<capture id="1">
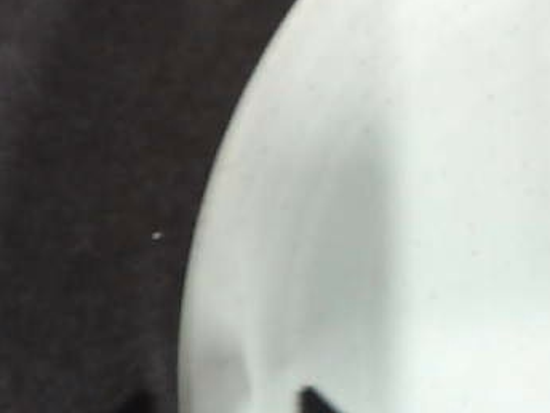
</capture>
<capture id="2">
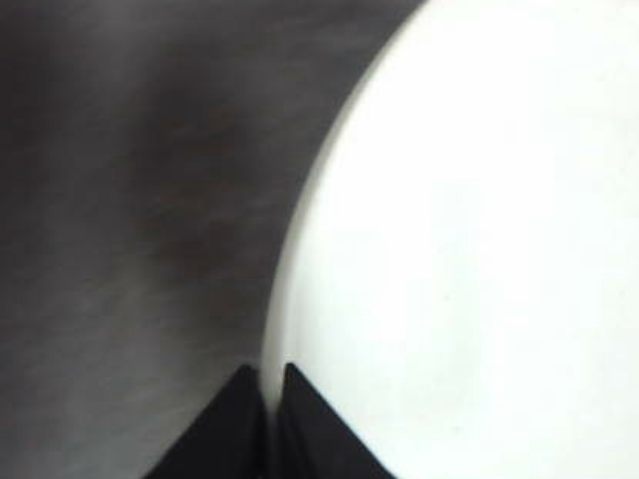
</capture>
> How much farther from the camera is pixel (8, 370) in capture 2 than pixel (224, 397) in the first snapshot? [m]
0.109 metres
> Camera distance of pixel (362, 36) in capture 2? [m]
0.329 metres
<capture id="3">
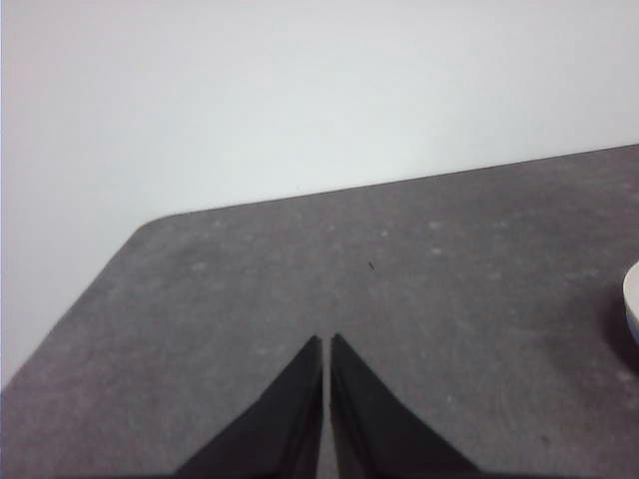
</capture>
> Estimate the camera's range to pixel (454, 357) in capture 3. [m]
0.356 metres
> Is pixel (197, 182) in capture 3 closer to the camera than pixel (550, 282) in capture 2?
no
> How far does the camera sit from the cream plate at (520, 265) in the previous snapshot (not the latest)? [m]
0.160 metres
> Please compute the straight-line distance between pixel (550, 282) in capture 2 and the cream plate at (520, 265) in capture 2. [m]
0.010 metres
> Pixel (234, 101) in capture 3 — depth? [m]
0.681 metres
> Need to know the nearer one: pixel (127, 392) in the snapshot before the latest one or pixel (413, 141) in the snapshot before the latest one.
pixel (413, 141) in the snapshot before the latest one
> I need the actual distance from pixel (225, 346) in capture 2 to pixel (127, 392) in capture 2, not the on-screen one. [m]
0.041 metres
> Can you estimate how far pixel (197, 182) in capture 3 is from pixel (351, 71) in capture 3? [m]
0.297 metres
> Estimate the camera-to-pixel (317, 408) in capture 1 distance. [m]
0.112 metres
